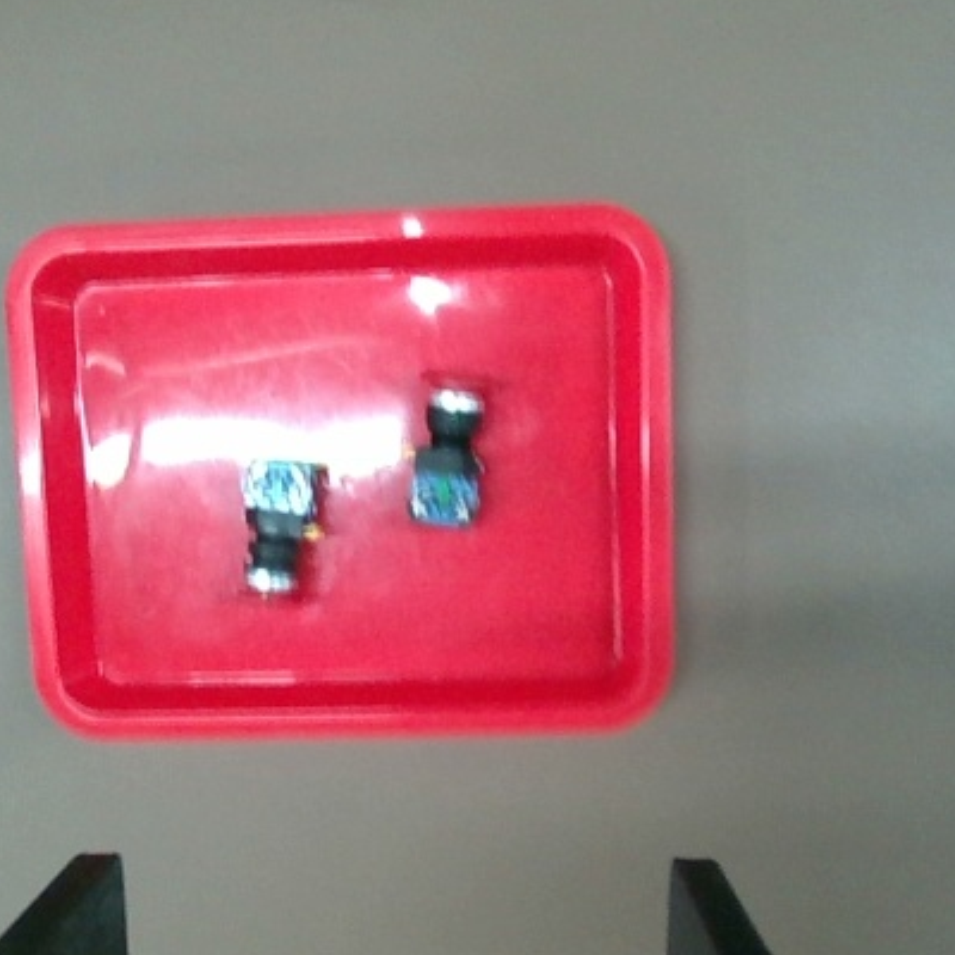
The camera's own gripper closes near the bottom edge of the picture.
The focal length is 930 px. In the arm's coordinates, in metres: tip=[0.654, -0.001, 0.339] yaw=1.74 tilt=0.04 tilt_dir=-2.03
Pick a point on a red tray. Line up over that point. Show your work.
Red tray: at (192, 349)
Where the gripper would land: (461, 639)
Offset right in the picture ≈ -0.140 m
Offset up in the picture ≈ 0.158 m
Picture right, in the arm's axes = (cos(yaw), sin(yaw)) = (cos(1.74), sin(1.74)) = (-0.168, 0.986)
Picture up, in the arm's axes = (-sin(yaw), cos(yaw)) = (-0.986, -0.168)
Move = offset right × picture right + offset up × picture up = -0.140 × (-0.168, 0.986) + 0.158 × (-0.986, -0.168) = (-0.132, -0.165) m
Goal = tip + move = (0.654, -0.001) + (-0.132, -0.165) = (0.522, -0.166) m
Distance to move = √((-0.132)² + (-0.165)²) = 0.211 m
Already lined up (within 0.02 m)? 0.211 ≥ 0.02, so no
